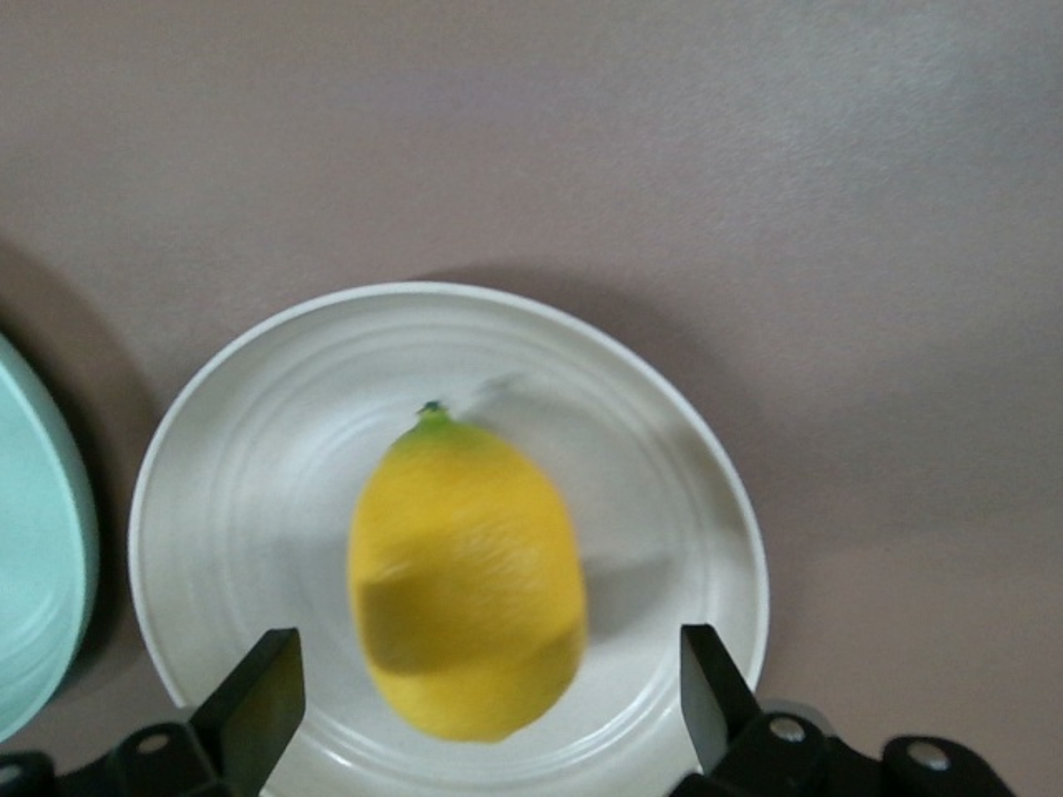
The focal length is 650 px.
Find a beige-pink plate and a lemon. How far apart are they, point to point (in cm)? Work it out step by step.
Beige-pink plate: at (665, 482), depth ~ 20.1 cm
Lemon: at (465, 572), depth ~ 15.5 cm
Offset across the image ~ 6.0 cm
Depth offset = 20.1 - 15.5 = 4.6 cm
Straight-line distance = sqrt(offset across the image**2 + depth offset**2) = sqrt(6.0**2 + 4.6**2) = 7.6 cm
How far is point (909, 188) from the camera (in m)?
0.179
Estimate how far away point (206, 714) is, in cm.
11.4
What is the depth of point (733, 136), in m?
0.181
